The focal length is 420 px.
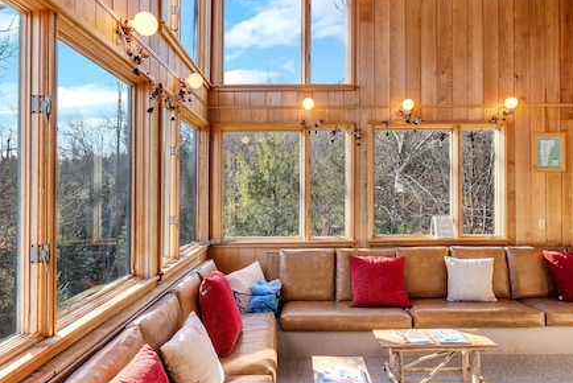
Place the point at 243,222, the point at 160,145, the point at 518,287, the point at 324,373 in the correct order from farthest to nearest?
1. the point at 243,222
2. the point at 518,287
3. the point at 160,145
4. the point at 324,373

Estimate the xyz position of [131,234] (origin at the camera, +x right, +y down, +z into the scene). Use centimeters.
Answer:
(-102, 28, 277)

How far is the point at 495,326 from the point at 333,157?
7.72 feet

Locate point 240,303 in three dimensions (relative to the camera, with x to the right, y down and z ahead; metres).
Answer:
(-0.41, 1.00, 3.77)

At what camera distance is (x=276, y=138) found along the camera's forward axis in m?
4.87

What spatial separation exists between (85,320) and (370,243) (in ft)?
10.9

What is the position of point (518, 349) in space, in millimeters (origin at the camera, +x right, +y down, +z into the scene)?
(2067, 1408, 3697)

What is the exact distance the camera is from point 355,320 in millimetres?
3557

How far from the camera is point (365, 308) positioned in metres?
3.76

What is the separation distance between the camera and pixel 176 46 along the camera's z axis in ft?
11.0

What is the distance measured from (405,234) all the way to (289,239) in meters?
1.34

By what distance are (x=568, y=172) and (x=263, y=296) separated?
12.2ft

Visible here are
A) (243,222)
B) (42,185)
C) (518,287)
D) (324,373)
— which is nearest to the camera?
(42,185)

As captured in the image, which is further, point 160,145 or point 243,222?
point 243,222

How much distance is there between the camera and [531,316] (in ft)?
12.0

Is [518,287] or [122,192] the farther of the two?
[518,287]

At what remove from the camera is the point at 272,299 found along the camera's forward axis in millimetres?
3811

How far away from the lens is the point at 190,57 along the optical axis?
12.9 ft

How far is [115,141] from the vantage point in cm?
255

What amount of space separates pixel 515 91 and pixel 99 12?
14.5ft

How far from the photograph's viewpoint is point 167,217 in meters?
3.45

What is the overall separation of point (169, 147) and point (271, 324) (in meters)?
1.64

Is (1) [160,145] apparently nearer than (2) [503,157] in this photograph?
Yes
